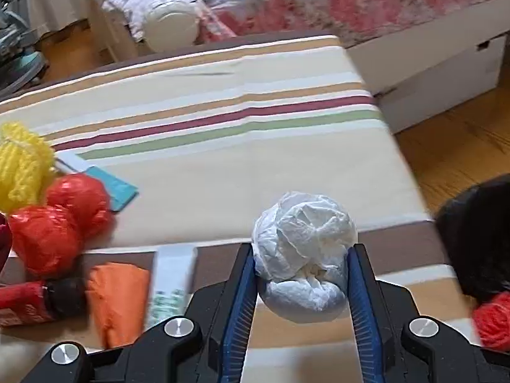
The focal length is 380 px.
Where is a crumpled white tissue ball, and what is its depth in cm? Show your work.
Pixel: (305, 252)
Edges: (253, 250), (344, 264)
Span in the image = sqrt((344 - 253)^2 + (264 - 250)^2) = 92 px
Physical span: about 2.8 cm
Distance from the camera = focal length * physical span / span in the image = 380 * 2.8 / 92 = 11.6 cm
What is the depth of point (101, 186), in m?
0.215
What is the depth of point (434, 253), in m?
0.185
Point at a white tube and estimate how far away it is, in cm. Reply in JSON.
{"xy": [173, 276], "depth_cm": 18.2}
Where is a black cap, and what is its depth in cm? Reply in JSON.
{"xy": [70, 297], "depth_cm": 16.1}
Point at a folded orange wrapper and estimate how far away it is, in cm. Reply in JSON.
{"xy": [117, 307], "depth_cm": 16.0}
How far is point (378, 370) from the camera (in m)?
0.069
